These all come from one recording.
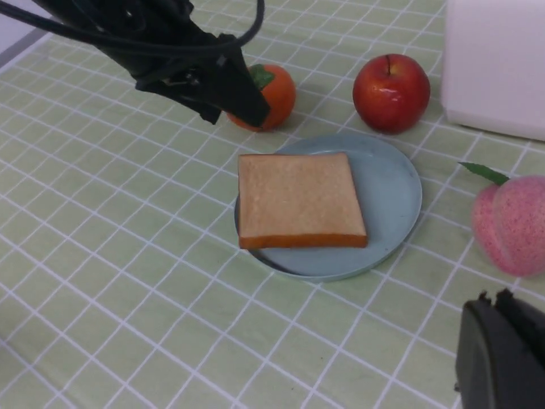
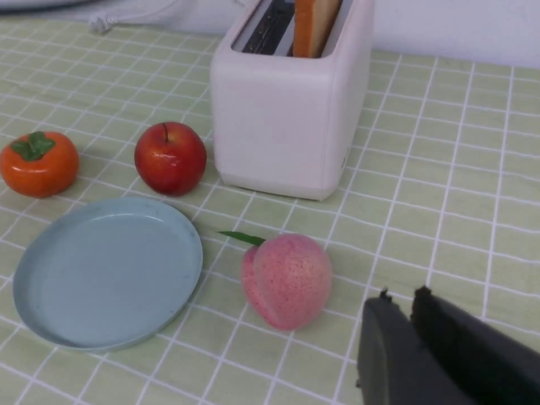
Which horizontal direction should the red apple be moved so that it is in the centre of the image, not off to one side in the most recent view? Right
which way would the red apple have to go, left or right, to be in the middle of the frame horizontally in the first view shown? Left
